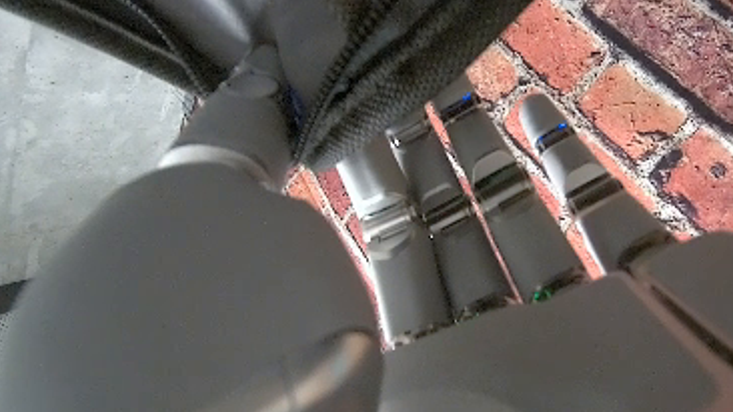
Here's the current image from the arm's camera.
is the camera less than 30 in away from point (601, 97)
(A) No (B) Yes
B

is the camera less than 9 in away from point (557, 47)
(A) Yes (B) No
B

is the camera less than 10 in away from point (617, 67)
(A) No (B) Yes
A

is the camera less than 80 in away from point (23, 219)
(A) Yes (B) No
A

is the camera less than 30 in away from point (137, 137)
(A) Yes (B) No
B

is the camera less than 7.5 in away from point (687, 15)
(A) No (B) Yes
A

